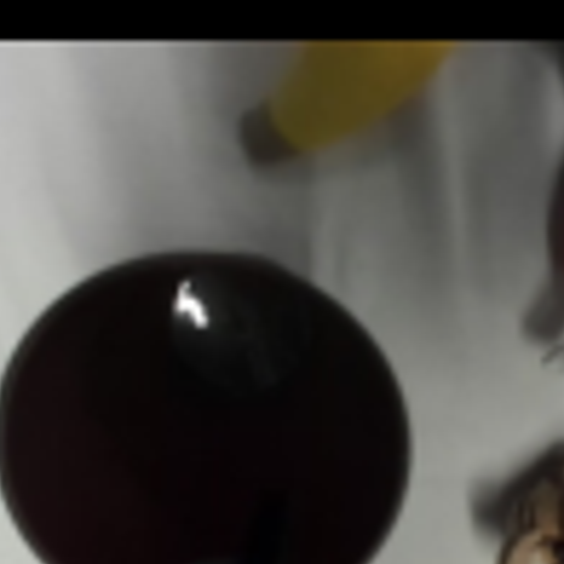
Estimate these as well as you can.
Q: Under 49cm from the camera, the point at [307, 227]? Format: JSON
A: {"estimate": true}
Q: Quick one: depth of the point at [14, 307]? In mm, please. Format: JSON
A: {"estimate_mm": 279}
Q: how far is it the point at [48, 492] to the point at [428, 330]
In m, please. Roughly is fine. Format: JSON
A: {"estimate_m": 0.16}
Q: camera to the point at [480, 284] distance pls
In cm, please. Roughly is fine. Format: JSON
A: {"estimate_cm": 27}
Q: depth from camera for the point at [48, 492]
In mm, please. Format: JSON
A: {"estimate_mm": 169}
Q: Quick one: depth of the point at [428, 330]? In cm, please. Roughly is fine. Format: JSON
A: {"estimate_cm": 27}
